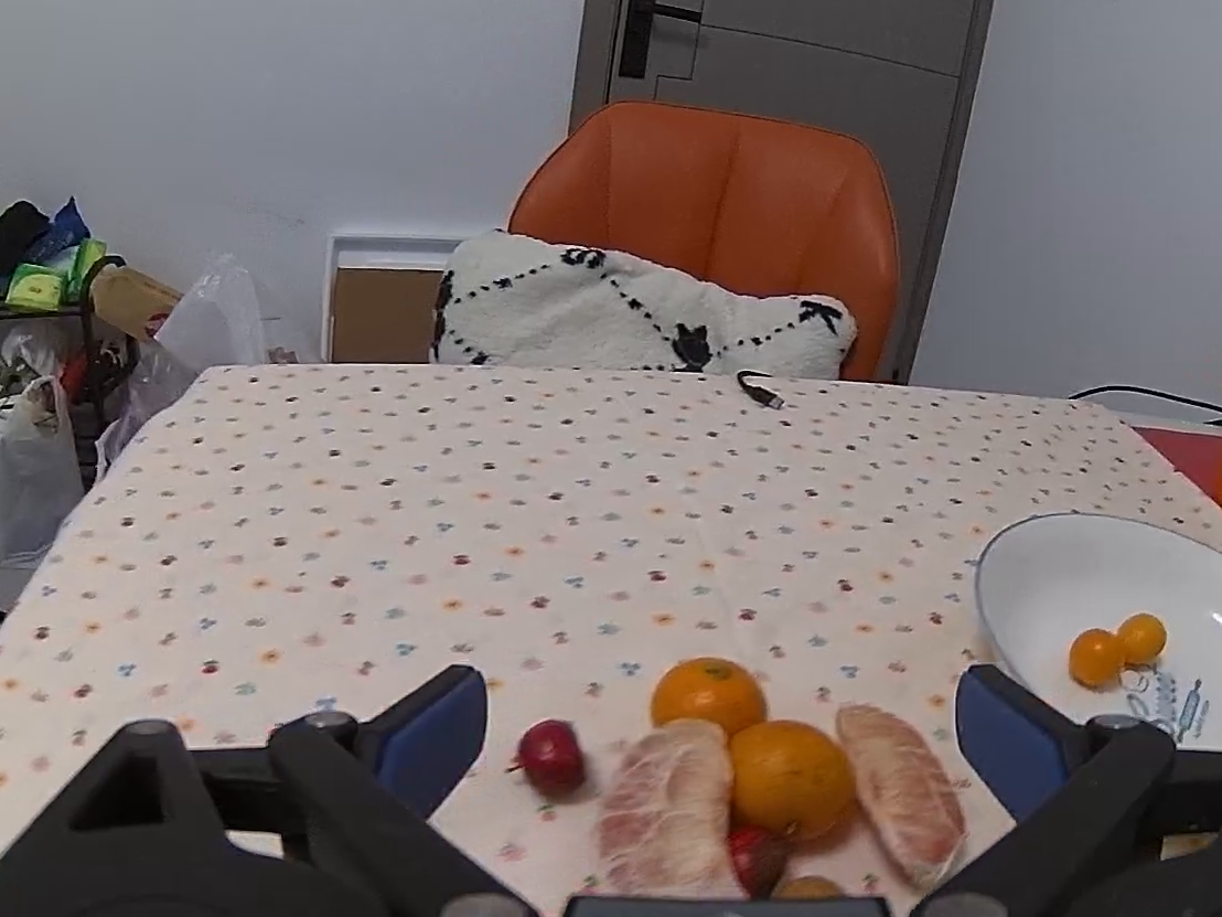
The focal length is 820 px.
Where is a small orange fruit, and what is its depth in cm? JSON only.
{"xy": [706, 688], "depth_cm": 26.7}
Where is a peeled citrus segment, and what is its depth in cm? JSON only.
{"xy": [908, 797], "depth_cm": 24.6}
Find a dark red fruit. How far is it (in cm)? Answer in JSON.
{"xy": [553, 763], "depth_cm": 24.5}
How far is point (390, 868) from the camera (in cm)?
6.5
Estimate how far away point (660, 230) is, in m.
0.99
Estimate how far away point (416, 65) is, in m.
1.43
